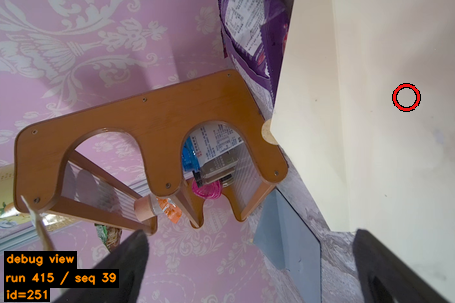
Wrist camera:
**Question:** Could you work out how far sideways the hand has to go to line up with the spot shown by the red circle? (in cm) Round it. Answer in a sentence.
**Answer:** It comes to 9 cm to the right.

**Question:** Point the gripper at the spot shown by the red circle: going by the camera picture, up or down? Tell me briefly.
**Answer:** Up from the camera's view.

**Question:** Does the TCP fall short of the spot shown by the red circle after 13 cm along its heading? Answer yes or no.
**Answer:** No.

